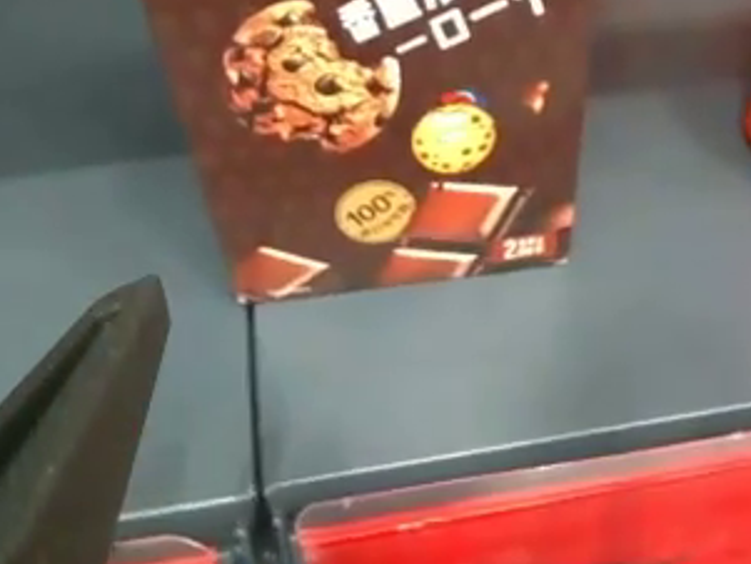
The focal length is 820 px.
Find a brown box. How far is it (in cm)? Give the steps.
Location: (368, 6)
Opposite edges: (175, 92), (585, 92)
Size in pixels = 585 - 175 = 410 px
Real size ≈ 9.2 cm
Distance = focal length · real size / size in pixels = 820 · 9.2 / 410 = 18.4 cm
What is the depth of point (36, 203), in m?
0.254
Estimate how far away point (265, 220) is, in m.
0.205
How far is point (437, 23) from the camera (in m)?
0.173
